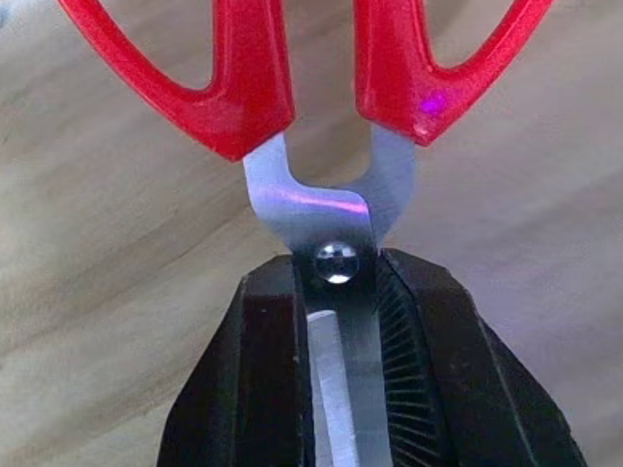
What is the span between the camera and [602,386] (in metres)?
0.12

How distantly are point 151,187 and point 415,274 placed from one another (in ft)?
0.18

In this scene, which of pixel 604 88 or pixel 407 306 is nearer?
pixel 407 306

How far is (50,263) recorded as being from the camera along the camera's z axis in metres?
0.12

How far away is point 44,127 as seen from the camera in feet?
0.39

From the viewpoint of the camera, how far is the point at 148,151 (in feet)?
0.39

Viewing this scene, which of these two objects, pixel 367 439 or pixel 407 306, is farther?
pixel 367 439

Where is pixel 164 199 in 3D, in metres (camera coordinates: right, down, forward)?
(-0.028, -0.007, 0.119)

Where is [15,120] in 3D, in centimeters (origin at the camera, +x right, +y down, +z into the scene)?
(-5.7, -2.2, 11.8)

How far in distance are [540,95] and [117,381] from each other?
0.318 feet

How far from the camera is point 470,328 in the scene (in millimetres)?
75

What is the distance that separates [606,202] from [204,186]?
0.248 feet

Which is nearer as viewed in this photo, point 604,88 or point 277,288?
point 277,288

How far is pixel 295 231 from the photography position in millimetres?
95

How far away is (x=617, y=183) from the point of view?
119 millimetres

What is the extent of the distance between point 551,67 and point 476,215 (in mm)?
31

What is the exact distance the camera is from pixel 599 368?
0.398 feet

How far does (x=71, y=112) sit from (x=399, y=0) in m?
0.07

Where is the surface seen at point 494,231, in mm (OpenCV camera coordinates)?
(34, 0, 119)

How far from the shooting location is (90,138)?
0.12m
